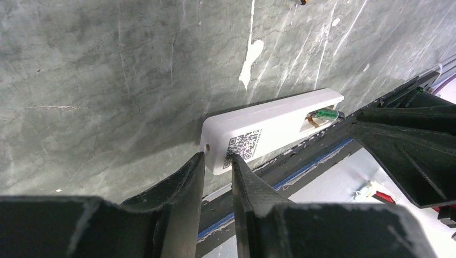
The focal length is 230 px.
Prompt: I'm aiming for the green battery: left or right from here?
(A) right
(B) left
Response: A

